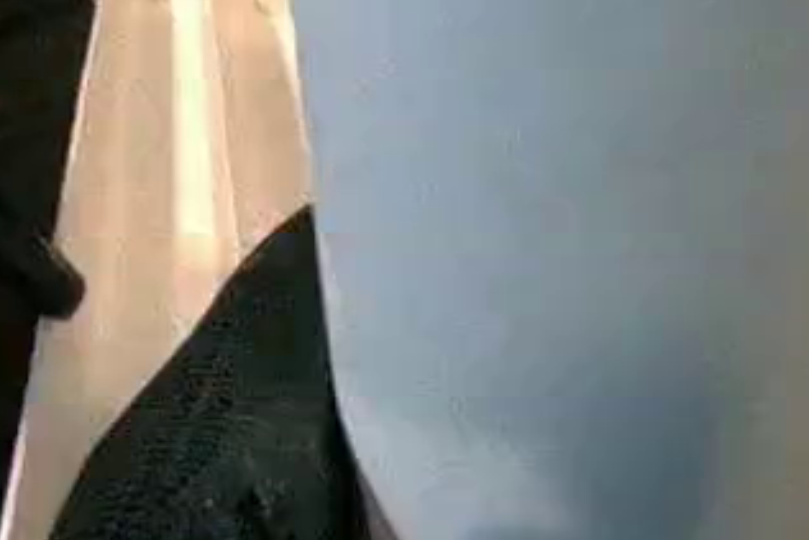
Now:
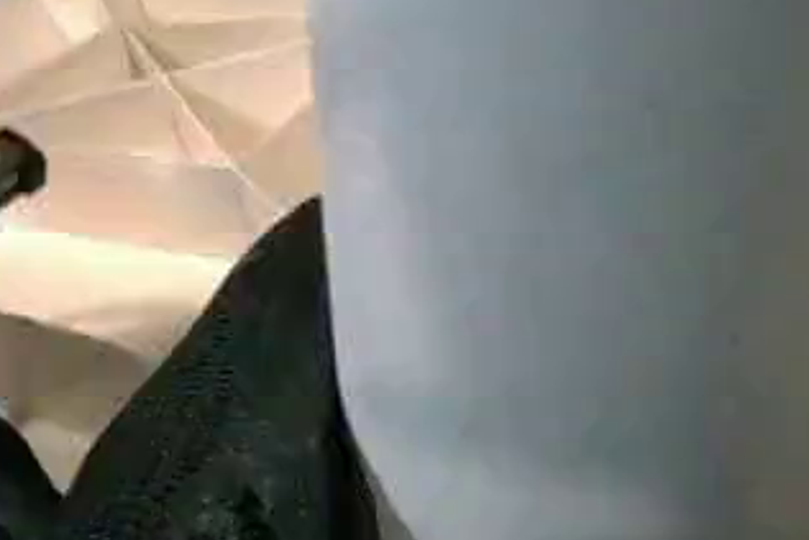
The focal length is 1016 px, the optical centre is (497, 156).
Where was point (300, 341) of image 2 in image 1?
on the gripper
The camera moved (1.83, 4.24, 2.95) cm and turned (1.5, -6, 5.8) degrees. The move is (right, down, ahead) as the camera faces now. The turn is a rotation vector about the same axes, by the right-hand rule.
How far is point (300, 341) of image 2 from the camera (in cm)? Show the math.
Match in image 1: it moves with the camera, so can't triangulate
Estimated depth ≈ 7.8 cm
